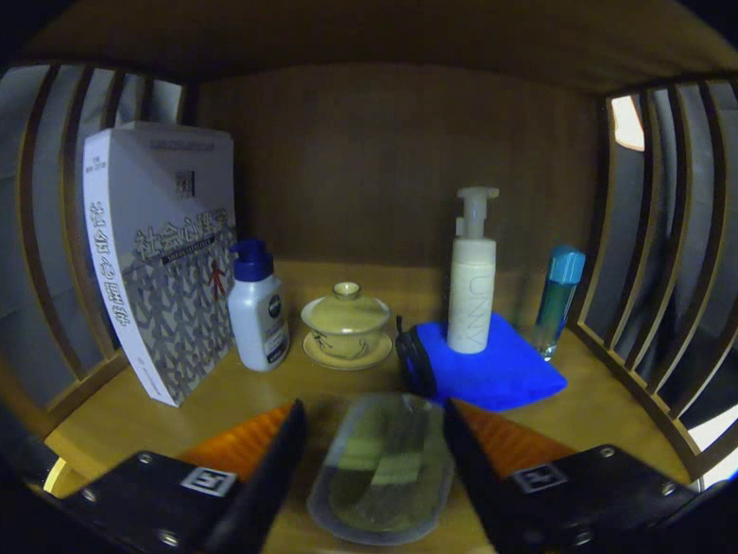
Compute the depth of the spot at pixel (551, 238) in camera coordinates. Roughly 0.327 metres
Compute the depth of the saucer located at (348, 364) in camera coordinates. Roughly 0.270 metres
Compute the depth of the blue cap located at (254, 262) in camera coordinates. Roughly 0.238 metres
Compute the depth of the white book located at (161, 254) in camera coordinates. Roughly 0.193 metres
